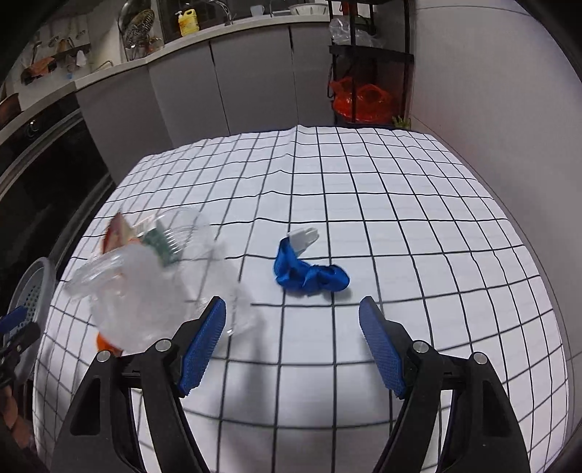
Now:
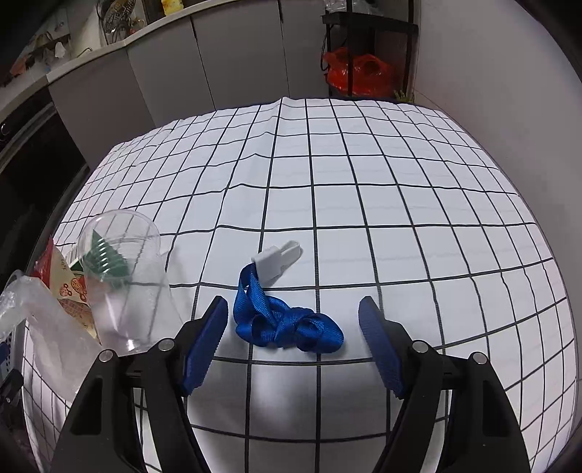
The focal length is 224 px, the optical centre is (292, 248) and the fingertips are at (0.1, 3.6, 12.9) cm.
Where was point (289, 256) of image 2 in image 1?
[310, 236]
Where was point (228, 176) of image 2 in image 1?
[260, 185]
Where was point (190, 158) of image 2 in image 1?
[224, 171]
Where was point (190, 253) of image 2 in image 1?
[234, 237]
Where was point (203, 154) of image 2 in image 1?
[235, 168]
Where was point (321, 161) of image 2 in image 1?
[330, 176]
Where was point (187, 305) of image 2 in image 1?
[234, 273]
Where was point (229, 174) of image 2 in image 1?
[260, 184]
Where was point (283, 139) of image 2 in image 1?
[300, 160]
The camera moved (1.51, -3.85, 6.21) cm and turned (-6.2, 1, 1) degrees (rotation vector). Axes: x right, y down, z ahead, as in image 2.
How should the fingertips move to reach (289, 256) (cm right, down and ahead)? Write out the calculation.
Same point in image 1: (310, 236)
Lens distortion: small
Without the rotation = (310, 236) rotated by (6.2, -1, -1) degrees = (306, 211)
Shift in y = 211 − 256 = -45 px
Pixels from centre = 211 − 248 = -37 px
Depth = (focal length × move down − pixels from centre × move ahead) / shift = (224 × (-3.85) − (-37) × 6.21) / (-45) = (-862.4 − (-229.77)) / (-45) = -632.63 / (-45) = 14.1 cm
Right of the camera = (x − centre x) × depth / focal length = (289 − 292) × 14.1 / 224 = -0.2 cm
Down from the camera = (y − centre y) × depth / focal length = (256 − 248) × 14.1 / 224 = 0.5 cm
From the fingertips = (right, down, depth) − fingertips = (-0.2, 0.5, 14.1) − (0.1, 3.6, 12.9) = (-0.3, -3.1, 1.2) cm
Between the fingers? no
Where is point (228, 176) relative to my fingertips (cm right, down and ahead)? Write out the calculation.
Same point in image 1: (260, 185)
Lens distortion: too large to triangulate
Depth by eye ≈ 20.7 cm
Right of the camera ≈ -6.3 cm
Down from the camera ≈ -7.1 cm
From the fingertips = (right, down, depth) − fingertips = (-6.3, -7.1, 20.7) − (0.1, 3.6, 12.9) = (-6.4, -10.7, 7.8) cm
Between the fingers? no
